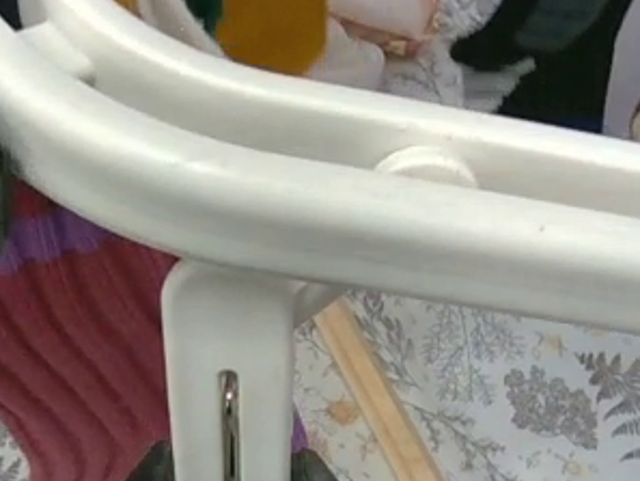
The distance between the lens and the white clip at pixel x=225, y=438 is 113 millimetres.
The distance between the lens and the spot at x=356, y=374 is 637 millimetres.
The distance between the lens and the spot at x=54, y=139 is 87 millimetres.
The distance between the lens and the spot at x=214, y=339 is 106 millimetres.
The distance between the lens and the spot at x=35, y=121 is 88 millimetres.
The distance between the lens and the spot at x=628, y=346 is 678 millimetres.
